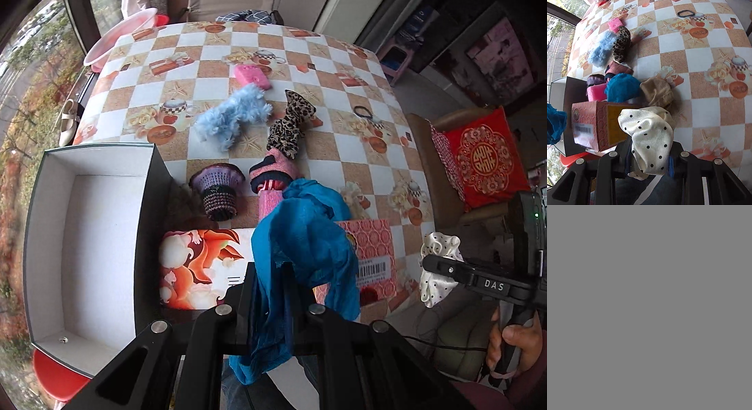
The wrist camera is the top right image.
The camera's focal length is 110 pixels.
Input: Order the white polka-dot scrunchie @ [651, 134] and the beige scrunchie @ [658, 91] by distance to the camera: which is closest?
Output: the white polka-dot scrunchie
Input: camera distance: the spot at pixel [640, 145] less than the spot at pixel [598, 66]?
Output: yes
Input: is the spot at pixel [661, 150] further away than 0.03 m from cam
Output: yes
Input: Could you figure out which of the spot at pixel [592, 48] and the spot at pixel [633, 47] is farther away?
Output: the spot at pixel [592, 48]
Input: Please estimate how far the beige scrunchie @ [658, 91] lies from the spot at pixel [730, 145]. Report lengths in meters.
Output: ~0.209 m
